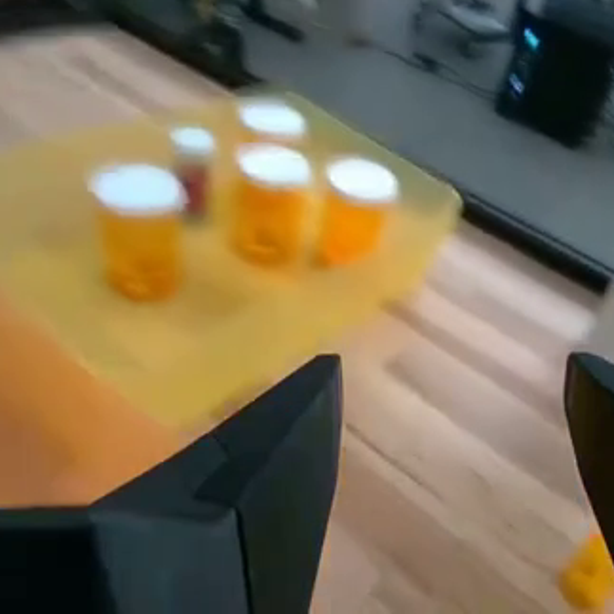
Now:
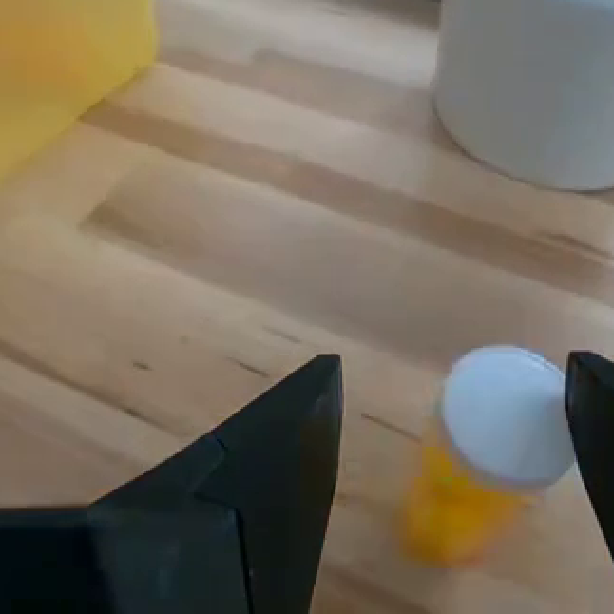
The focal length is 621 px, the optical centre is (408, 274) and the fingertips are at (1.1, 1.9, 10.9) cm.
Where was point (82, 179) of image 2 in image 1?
[382, 341]
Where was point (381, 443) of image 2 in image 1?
[549, 539]
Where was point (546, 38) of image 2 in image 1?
out of view
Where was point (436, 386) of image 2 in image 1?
[584, 521]
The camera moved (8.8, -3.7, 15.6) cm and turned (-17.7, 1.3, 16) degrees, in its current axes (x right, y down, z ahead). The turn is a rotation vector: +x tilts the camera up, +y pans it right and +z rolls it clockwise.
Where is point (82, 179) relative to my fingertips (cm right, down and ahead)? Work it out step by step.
In image 1: (382, 341)
Lens distortion: small
Corrected for the turn = (382, 341) rotated by (17.7, -1.3, -16) degrees = (360, 156)
Parallax in x = 360 − 82 = 278 px
Pixels from centre = 360 − 408 = -48 px
Depth = (focal length × move right − pixels from centre × move ahead) / parallax = (621 × 8.8 − (-48) × 15.6) / 278 = (5464.8 − (-748.8)) / 278 = 6213.6 / 278 = 22.4 cm
Right of the camera = (x − centre x) × depth / focal length = (82 − 408) × 22.4 / 621 = -11.8 cm
Down from the camera = (y − centre y) × depth / focal length = (179 − 274) × 22.4 / 621 = -3.4 cm
Offset = (right, down, depth) − fingertips = (-11.8, -3.4, 22.4) − (1.1, 1.9, 10.9) = (-12.9, -5.3, 11.5) cm
Is that point where the fingertips would close? no
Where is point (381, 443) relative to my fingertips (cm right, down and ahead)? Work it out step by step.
In image 1: (549, 539)
Lens distortion: small
Corrected for the turn = (549, 539) rotated by (17.7, -1.3, -16) degrees = (562, 292)
Parallax in x = 562 − 381 = 181 px
Pixels from centre = 562 − 408 = 154 px
Depth = (focal length × move right − pixels from centre × move ahead) / parallax = (621 × 8.8 − 154 × 15.6) / 181 = (5464.8 − 2402.4) / 181 = 3062.4 / 181 = 16.9 cm
Right of the camera = (x − centre x) × depth / focal length = (381 − 408) × 16.9 / 621 = -0.7 cm
Down from the camera = (y − centre y) × depth / focal length = (443 − 274) × 16.9 / 621 = 4.6 cm
Offset = (right, down, depth) − fingertips = (-0.7, 4.6, 16.9) − (1.1, 1.9, 10.9) = (-1.8, 2.7, 6.0) cm
Is that point where the fingertips would close? no
